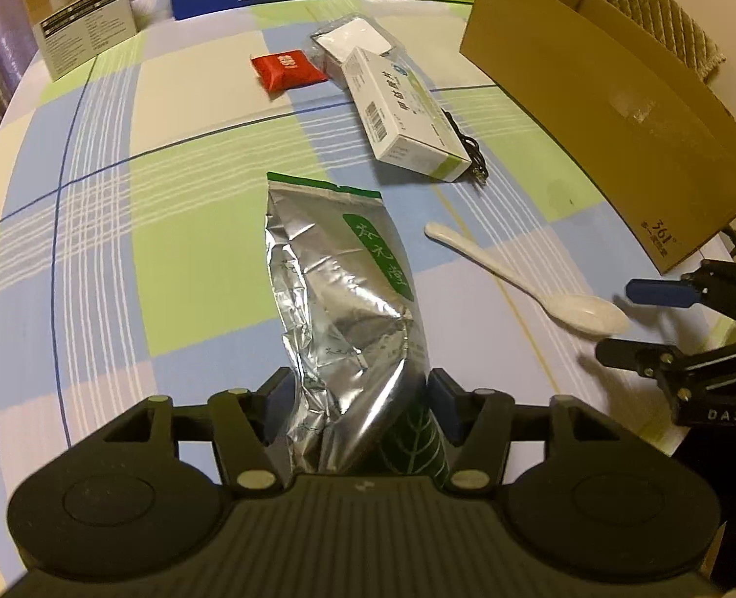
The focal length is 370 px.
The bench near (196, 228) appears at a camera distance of 21.5 cm.
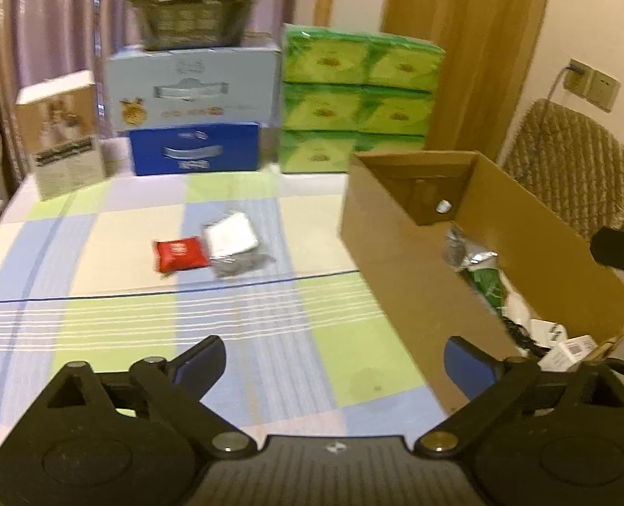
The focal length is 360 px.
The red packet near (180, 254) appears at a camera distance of 40.9 cm.
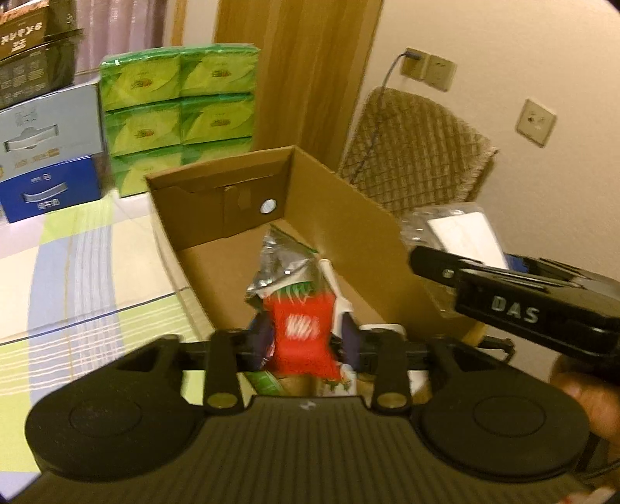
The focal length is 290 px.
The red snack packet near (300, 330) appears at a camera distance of 14.1 cm.
